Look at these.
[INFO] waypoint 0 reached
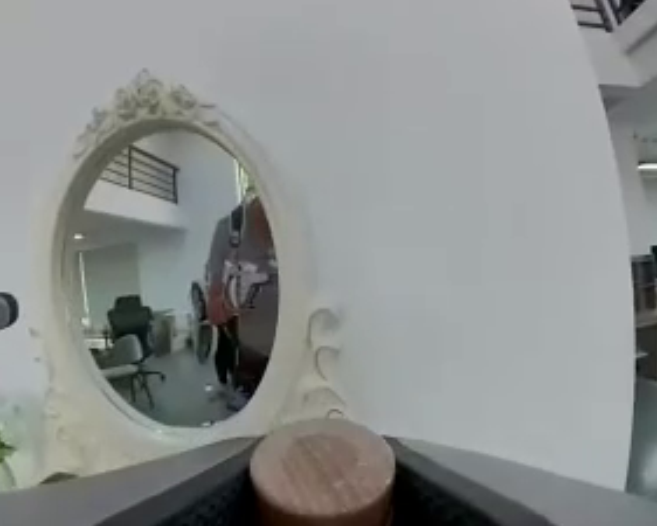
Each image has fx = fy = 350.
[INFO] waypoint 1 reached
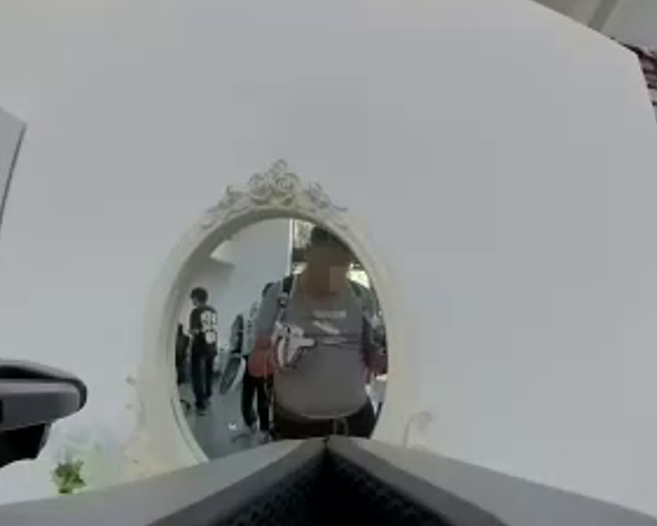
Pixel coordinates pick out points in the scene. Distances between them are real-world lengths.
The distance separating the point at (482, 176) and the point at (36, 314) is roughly one hundred fourteen centimetres.
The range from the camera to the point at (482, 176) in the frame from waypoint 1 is sixty-seven centimetres.
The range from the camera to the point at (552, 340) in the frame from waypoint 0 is fifty-seven centimetres.
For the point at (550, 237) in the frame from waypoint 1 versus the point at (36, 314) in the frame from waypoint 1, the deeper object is the point at (36, 314) in the frame from waypoint 1.
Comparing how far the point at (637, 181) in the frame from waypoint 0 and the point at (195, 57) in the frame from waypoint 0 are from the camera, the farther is the point at (637, 181) in the frame from waypoint 0.
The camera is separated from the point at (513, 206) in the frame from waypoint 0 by fifty-eight centimetres.
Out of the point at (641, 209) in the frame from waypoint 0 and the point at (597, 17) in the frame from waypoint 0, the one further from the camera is the point at (641, 209) in the frame from waypoint 0.
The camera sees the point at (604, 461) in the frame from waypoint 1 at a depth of fifty-five centimetres.
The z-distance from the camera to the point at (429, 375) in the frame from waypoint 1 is sixty-one centimetres.
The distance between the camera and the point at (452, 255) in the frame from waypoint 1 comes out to sixty-four centimetres.
